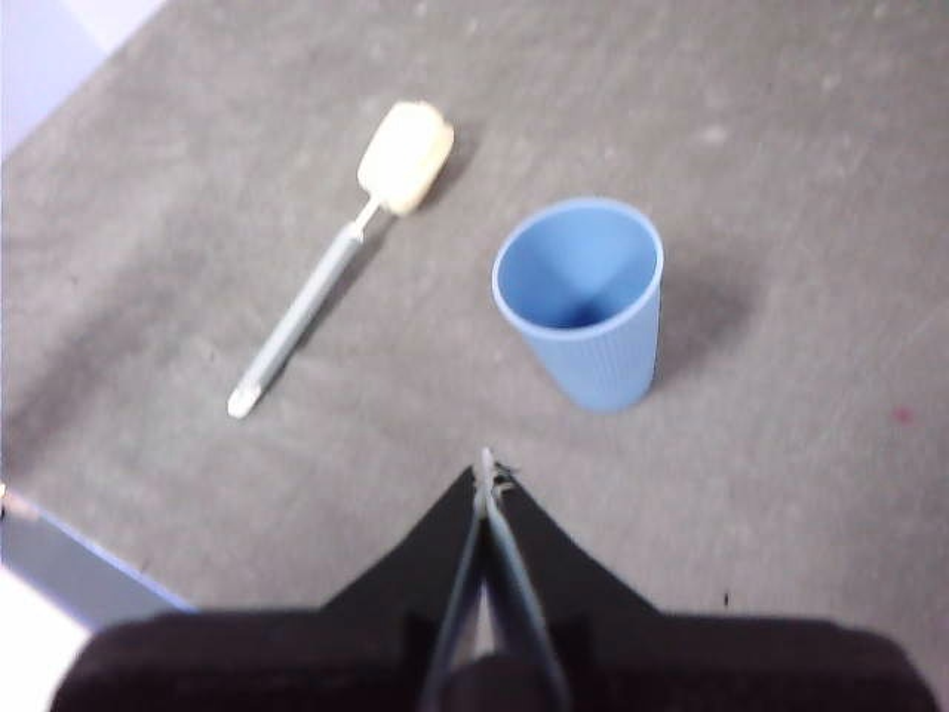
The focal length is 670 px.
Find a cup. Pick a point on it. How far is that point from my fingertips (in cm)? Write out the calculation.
Where the fingertips would meet: pixel (485, 483), depth ≈ 13.4 cm
Cup: pixel (579, 270), depth ≈ 36.9 cm
Ahead = object depth − fingertip depth = 36.9 − 13.4 = 23.5 cm
Right of the fingertips ≈ 5.1 cm
Down from the fingertips ≈ -7.2 cm
Straight-line distance = √(ahead² + right² + down²) = √(23.5² + 5.1² + (-7.2)²) = 25.1 cm
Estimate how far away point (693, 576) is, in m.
0.33
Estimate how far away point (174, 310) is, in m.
0.55
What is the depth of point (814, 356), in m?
0.37
